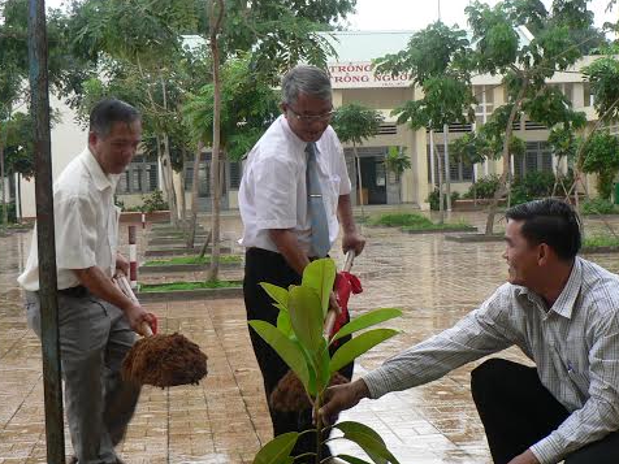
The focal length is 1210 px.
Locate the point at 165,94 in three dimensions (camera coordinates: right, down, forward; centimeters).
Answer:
(-357, -342, 3002)

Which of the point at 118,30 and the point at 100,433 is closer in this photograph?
the point at 100,433

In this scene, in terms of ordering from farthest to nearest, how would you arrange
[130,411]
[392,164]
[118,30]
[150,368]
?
[392,164]
[118,30]
[130,411]
[150,368]

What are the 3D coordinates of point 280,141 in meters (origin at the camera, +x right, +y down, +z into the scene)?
(-0.13, -0.39, 5.19)

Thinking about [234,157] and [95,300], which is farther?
[234,157]

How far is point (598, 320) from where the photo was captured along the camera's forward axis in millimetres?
3751

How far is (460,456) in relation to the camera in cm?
594

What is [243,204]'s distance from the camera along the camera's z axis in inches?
207

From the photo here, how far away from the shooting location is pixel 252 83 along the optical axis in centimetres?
2238

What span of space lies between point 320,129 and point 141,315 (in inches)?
42.6

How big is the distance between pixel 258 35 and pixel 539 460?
40.2ft

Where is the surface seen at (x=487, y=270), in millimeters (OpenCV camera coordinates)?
(2653, 584, 18115)

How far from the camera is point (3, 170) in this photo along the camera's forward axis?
135 feet

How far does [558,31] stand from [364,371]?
52.4 feet

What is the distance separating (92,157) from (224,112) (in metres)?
18.4

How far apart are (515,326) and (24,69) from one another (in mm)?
31932

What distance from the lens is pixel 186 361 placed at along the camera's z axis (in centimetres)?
435

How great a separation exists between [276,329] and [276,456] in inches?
14.4

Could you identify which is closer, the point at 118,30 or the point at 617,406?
the point at 617,406

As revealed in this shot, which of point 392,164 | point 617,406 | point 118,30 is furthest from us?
point 392,164

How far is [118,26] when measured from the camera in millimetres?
15069

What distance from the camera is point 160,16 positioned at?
15.2 m

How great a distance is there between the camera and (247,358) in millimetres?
9729
